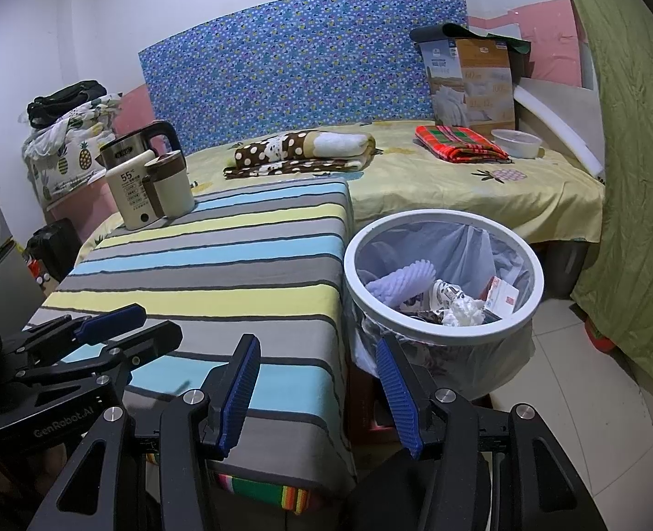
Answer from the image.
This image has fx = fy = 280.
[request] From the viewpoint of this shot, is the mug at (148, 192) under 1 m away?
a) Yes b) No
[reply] a) Yes
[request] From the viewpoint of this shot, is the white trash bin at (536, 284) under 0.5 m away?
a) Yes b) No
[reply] a) Yes
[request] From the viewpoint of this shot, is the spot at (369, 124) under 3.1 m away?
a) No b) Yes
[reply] b) Yes
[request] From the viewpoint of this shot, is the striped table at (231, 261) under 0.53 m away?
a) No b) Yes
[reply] b) Yes
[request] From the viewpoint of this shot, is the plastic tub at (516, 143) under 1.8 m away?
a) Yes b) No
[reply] a) Yes
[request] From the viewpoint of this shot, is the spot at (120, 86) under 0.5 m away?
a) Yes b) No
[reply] b) No
